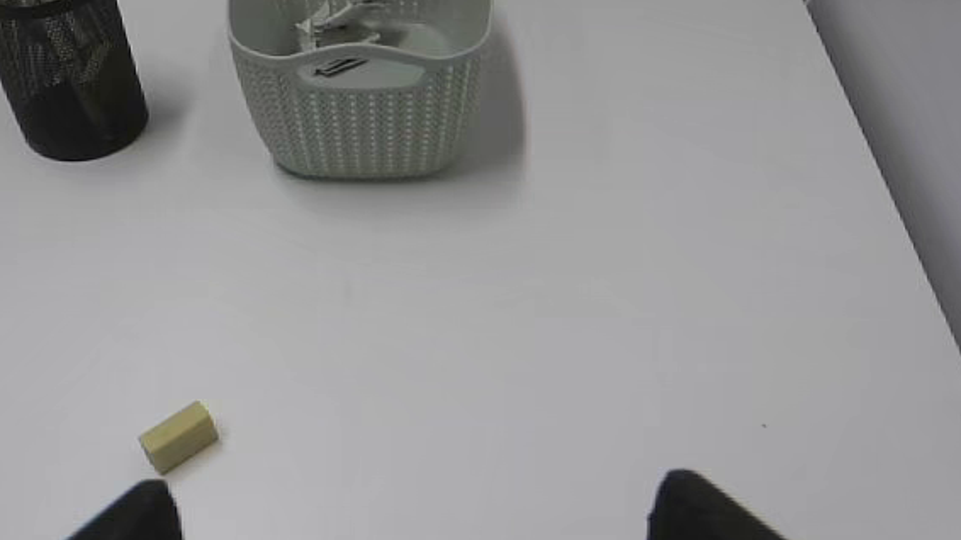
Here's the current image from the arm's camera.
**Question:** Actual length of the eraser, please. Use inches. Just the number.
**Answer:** 1.2

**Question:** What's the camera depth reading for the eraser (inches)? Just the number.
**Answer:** 14.3

